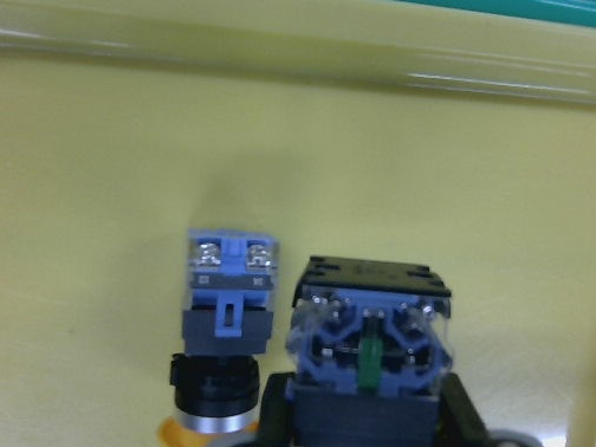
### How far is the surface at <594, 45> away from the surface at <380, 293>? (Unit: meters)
0.121

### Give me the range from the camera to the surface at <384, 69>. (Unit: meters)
0.189

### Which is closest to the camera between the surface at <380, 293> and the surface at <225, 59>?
surface at <380, 293>

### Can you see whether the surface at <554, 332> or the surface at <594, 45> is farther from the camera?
surface at <554, 332>

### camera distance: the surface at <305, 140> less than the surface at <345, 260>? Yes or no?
No

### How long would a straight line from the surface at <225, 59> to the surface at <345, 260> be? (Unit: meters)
0.079

